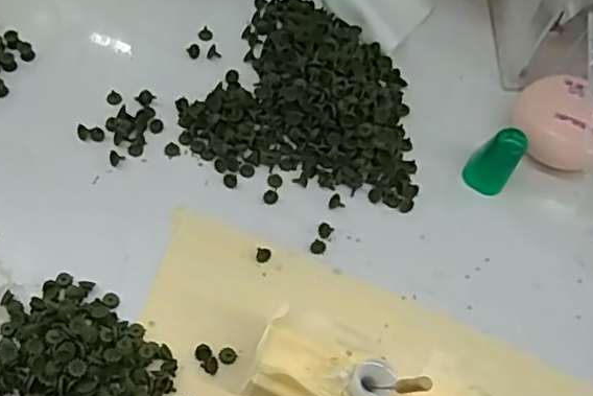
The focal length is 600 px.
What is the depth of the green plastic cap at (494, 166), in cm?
28.0
